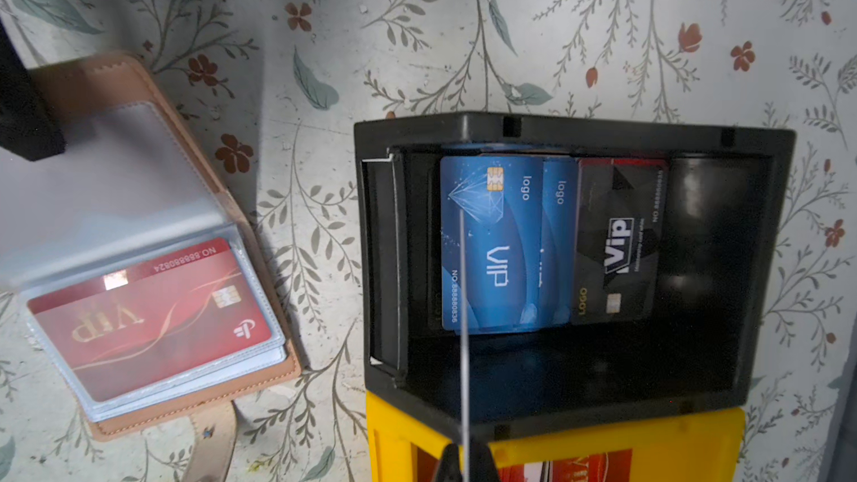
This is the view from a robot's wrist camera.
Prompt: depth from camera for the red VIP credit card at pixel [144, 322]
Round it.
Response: Maybe 18 cm.

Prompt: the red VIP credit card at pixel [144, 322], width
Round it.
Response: My estimate is 5 cm.

